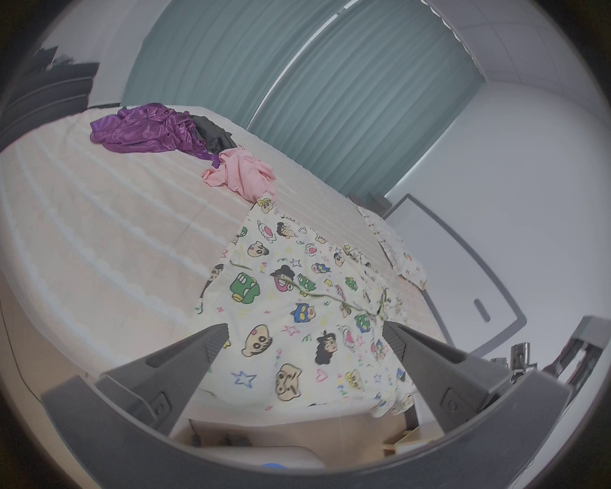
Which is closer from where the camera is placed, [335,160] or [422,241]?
[422,241]

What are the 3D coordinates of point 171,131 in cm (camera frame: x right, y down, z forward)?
(-38.2, -32.5, 33.1)

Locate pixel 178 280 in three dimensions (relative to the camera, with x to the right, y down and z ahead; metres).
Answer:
(-0.165, 0.048, 0.182)

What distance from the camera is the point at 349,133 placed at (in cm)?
139.7

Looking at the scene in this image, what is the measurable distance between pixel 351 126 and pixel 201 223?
65.68 inches

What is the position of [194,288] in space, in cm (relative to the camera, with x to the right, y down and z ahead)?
(-14.6, 5.8, 19.1)

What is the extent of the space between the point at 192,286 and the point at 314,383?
0.220m

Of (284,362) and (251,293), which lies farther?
(251,293)

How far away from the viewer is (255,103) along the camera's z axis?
3.851ft

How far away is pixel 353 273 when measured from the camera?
479 millimetres

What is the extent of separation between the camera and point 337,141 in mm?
1445

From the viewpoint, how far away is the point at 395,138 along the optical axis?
140.4 centimetres

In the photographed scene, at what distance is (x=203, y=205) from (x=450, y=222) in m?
1.493

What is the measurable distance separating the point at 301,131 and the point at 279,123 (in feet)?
0.740

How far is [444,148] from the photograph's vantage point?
1244 mm

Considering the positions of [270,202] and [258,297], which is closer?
[258,297]

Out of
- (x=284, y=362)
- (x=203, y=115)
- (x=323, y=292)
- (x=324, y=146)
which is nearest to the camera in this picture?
(x=284, y=362)

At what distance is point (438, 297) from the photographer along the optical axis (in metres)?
0.851

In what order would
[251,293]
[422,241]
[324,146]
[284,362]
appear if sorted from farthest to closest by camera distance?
[324,146], [422,241], [251,293], [284,362]

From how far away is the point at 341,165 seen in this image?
1604 millimetres

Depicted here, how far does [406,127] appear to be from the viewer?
1.318 m

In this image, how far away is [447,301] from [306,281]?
1030 millimetres

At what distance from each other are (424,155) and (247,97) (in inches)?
75.80
